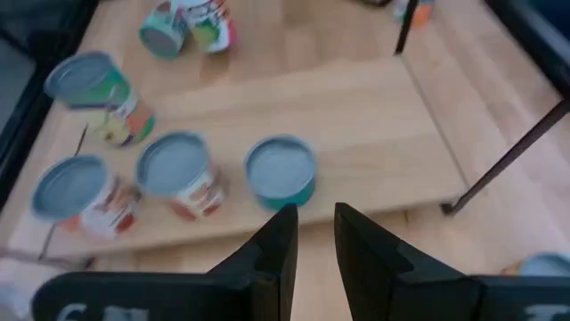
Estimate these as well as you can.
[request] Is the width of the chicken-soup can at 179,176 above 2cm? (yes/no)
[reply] Yes
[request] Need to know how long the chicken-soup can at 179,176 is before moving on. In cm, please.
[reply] 8.0cm
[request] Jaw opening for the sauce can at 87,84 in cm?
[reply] 5.5cm
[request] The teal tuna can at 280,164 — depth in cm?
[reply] 26.4cm
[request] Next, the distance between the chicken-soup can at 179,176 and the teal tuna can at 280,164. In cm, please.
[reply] 8.7cm
